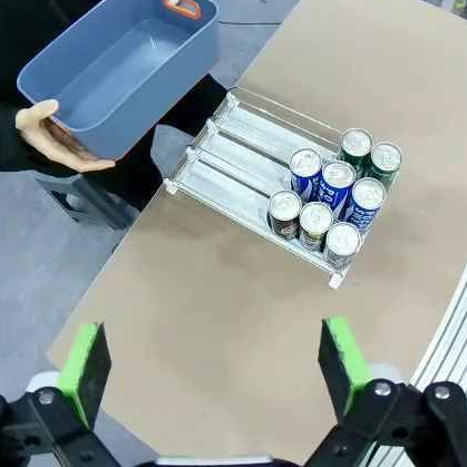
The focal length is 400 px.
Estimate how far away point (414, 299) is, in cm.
63.1
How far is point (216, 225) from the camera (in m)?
0.750
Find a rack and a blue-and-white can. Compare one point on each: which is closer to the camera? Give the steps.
Rack: at (233, 166), depth ≈ 78.0 cm
Blue-and-white can: at (338, 172), depth ≈ 59.3 cm
Compare the depths: 59.3 < 78.0
Answer: blue-and-white can
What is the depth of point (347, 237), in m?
0.571
